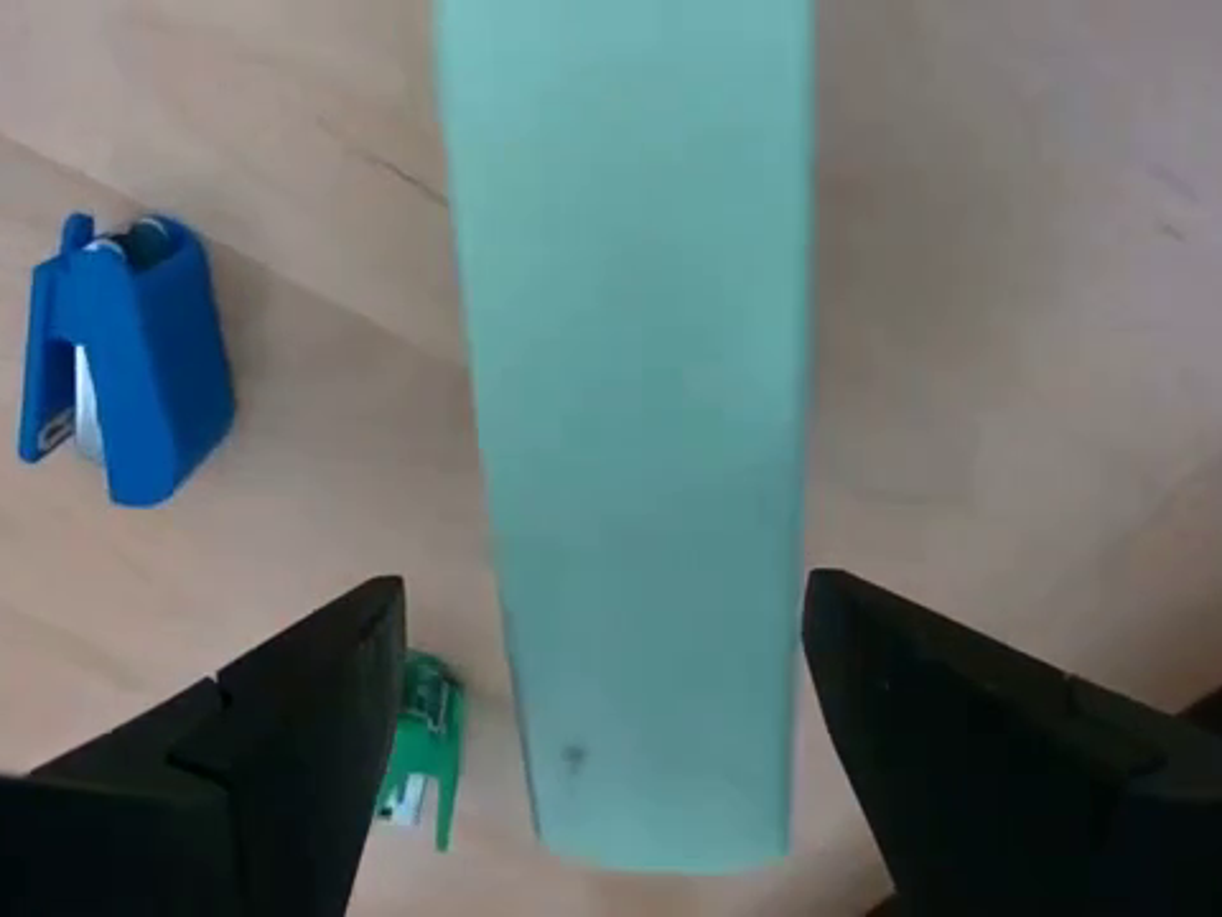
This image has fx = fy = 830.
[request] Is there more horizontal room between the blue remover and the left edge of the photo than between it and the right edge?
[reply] no
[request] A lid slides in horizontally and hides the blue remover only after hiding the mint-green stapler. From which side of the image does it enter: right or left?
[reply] right
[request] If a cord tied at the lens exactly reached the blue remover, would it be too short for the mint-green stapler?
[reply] no
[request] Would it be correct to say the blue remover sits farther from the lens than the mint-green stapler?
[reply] yes
